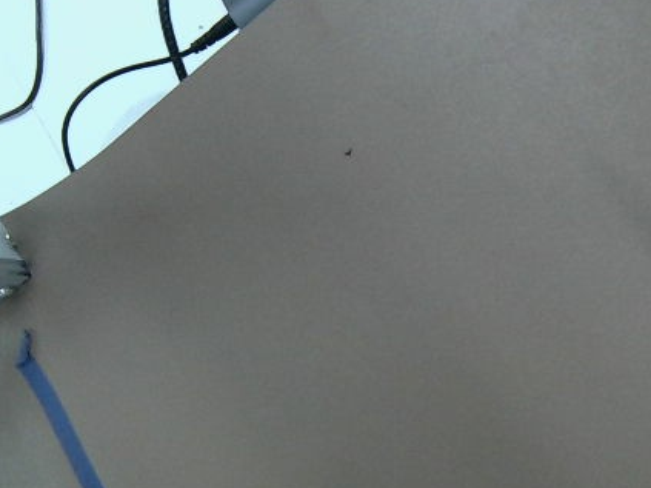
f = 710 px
<question>Does the camera see the point at (x=287, y=176) from a shorter distance than the point at (x=630, y=414)?</question>
<answer>No</answer>
<question>How far are the point at (x=103, y=188) and the point at (x=143, y=317) from each other (millimetres)? Roughly is fine.</question>
<answer>About 65 mm</answer>
<question>At what distance from the camera does the point at (x=180, y=147) appear (millimetres)? Roughly is fine.</question>
<answer>About 334 mm</answer>
<question>Can you tell how far the point at (x=143, y=317) is from the camera (millimetres)? Roughly is fine.</question>
<answer>About 331 mm</answer>
<question>Tell me how far into the scene the point at (x=613, y=71) sits, measured from the camera. Give it in millimetres. Roughly is fine.</question>
<answer>About 270 mm</answer>
<question>How far away from the viewer does the point at (x=156, y=481) sit (millimetres)? Roughly is fine.</question>
<answer>About 319 mm</answer>
